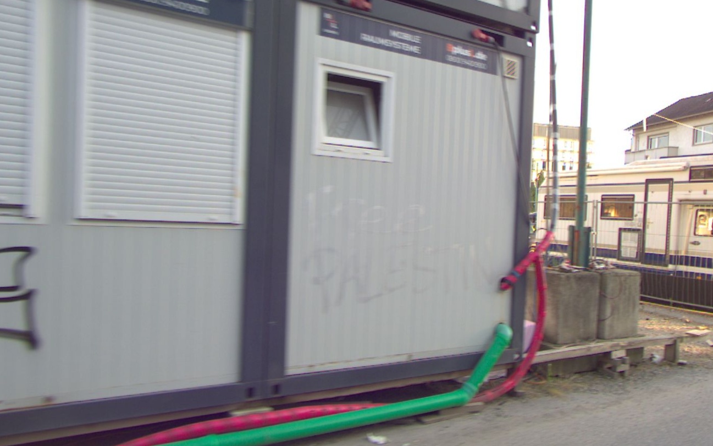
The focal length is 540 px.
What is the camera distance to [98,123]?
10.2 feet

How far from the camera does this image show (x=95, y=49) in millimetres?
3083

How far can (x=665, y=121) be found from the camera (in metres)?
43.4

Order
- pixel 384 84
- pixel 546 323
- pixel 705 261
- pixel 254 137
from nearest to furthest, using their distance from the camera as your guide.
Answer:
1. pixel 254 137
2. pixel 384 84
3. pixel 546 323
4. pixel 705 261

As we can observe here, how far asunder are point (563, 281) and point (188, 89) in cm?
398

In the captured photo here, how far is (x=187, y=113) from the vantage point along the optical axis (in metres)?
3.33

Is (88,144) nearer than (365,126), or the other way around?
(88,144)

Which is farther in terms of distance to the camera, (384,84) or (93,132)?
(384,84)

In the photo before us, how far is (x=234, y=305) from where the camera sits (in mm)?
3548

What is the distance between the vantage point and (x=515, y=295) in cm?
476

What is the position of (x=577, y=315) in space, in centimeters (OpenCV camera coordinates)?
(231, 92, 557)

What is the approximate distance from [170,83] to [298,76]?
2.78 ft

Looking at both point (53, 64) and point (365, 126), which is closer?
point (53, 64)

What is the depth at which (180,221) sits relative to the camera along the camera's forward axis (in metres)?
3.35

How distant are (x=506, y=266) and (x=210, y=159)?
268 centimetres

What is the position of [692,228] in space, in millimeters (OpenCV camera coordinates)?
(7125, 115, 11279)

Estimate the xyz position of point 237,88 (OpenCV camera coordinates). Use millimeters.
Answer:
(-754, -818, 3460)

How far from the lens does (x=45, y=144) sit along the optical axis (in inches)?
117

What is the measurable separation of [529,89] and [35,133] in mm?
3658

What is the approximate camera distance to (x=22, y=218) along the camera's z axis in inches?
115

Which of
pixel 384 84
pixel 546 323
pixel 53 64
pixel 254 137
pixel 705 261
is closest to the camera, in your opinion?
pixel 53 64

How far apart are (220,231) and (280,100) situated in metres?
0.92

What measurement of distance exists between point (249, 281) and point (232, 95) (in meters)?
1.14
